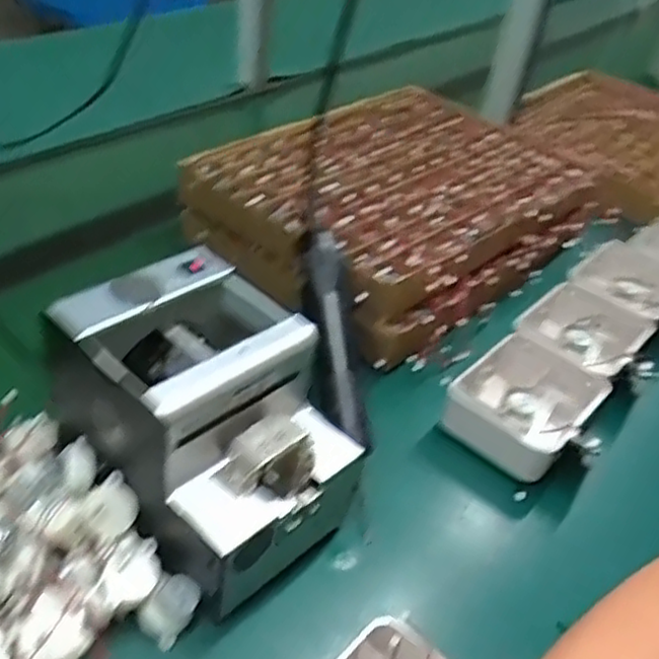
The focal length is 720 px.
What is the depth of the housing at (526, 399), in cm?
62.0
